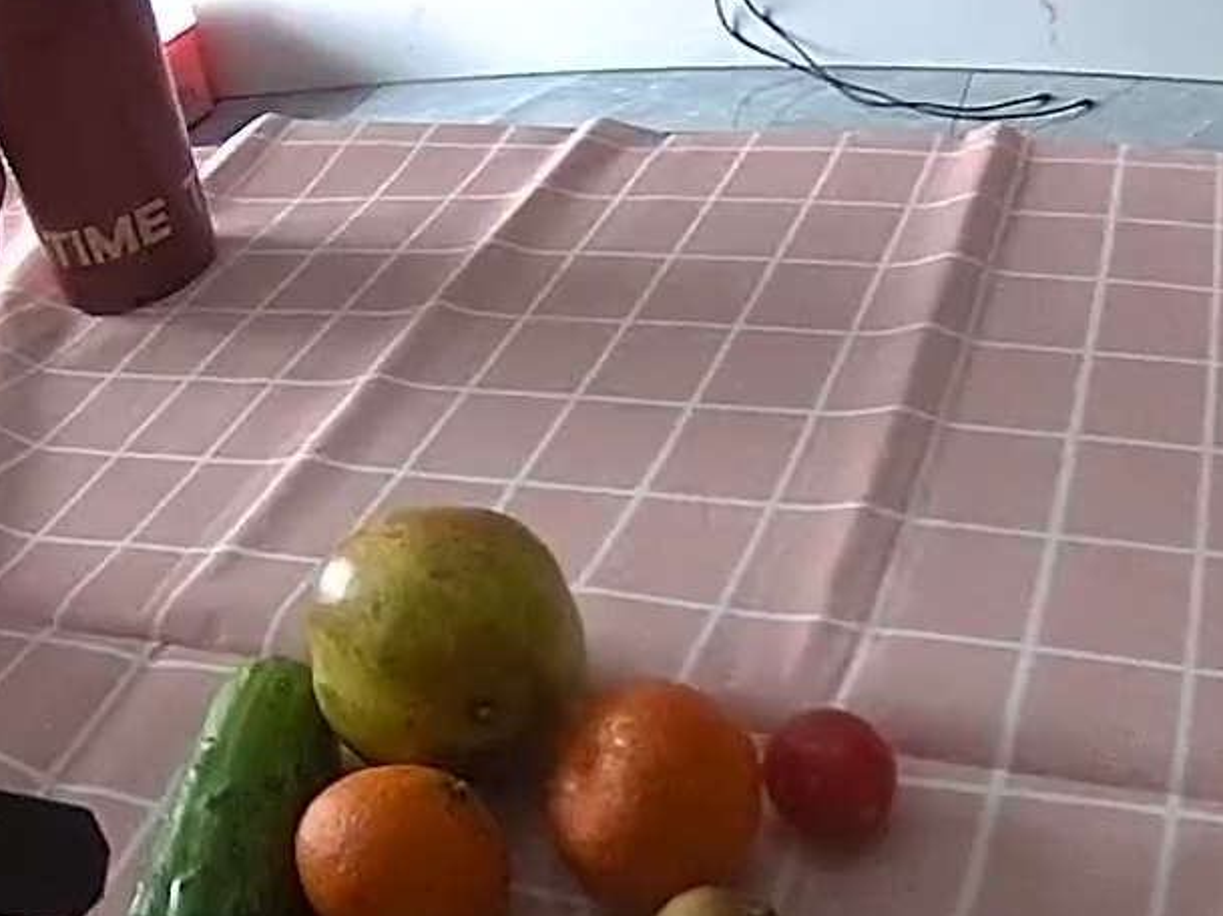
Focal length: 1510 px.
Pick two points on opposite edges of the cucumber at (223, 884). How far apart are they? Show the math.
Real span ≈ 3.4 cm
Endpoints: (147, 859), (305, 912)
Apparent span = √((305 - 147)² + (912 - 859)²) = 167 px
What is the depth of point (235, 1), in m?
1.832
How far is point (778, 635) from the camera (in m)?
0.357
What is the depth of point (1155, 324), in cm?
44.3
